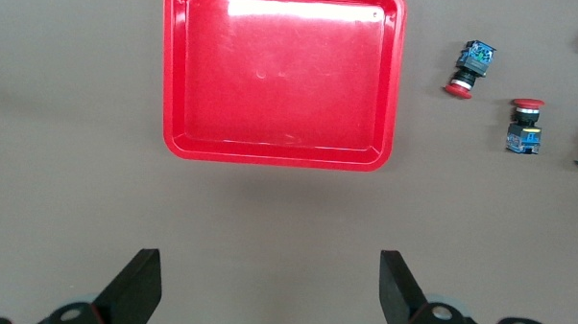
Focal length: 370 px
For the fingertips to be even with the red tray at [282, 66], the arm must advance 39.2 cm.
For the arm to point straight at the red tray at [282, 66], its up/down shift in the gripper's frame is 10.4 cm up.
